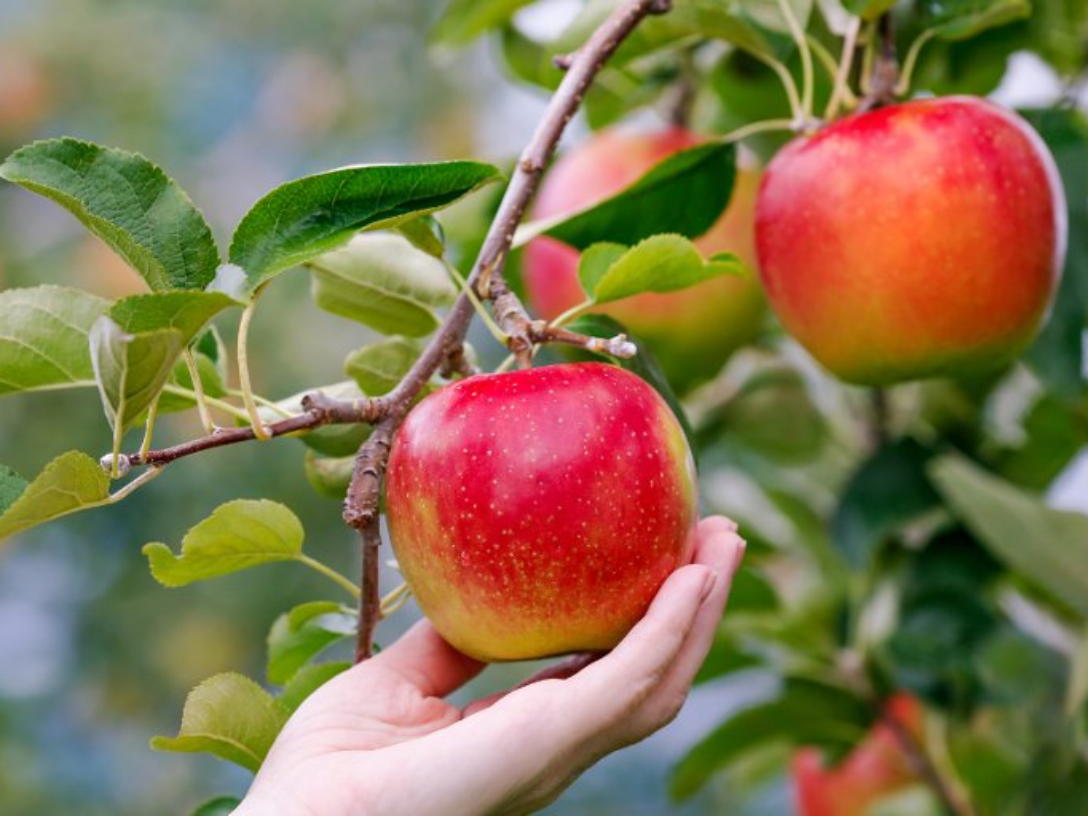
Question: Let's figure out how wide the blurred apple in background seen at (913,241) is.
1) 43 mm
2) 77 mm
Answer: 2) 77 mm

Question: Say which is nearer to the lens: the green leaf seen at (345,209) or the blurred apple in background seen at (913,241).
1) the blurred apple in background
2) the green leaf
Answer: 2) the green leaf

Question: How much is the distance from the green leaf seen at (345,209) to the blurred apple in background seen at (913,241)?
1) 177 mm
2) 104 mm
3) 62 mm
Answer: 1) 177 mm

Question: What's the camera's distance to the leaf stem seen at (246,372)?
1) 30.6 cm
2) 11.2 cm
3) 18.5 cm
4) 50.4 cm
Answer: 4) 50.4 cm

